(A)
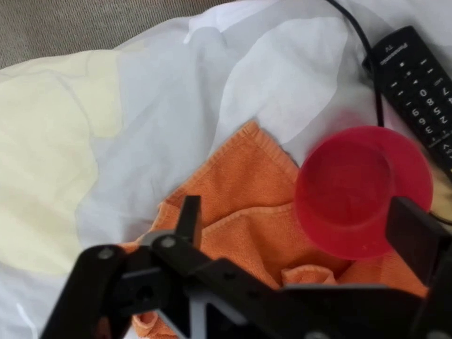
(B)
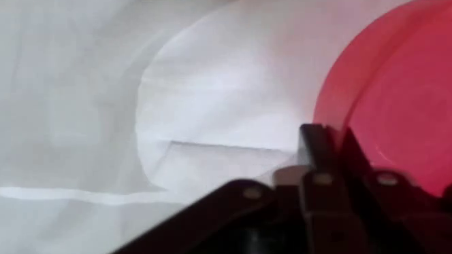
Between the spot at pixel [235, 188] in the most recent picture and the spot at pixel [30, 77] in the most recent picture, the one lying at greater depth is the spot at pixel [30, 77] in the most recent picture.
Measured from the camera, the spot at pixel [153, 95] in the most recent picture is 9 inches away.
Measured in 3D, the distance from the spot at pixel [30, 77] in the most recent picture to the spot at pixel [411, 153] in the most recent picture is 6 inches.
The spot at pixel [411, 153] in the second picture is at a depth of 8 inches.
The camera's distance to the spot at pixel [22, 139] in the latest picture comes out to 9 inches.
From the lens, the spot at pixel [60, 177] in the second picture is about 9 inches away.
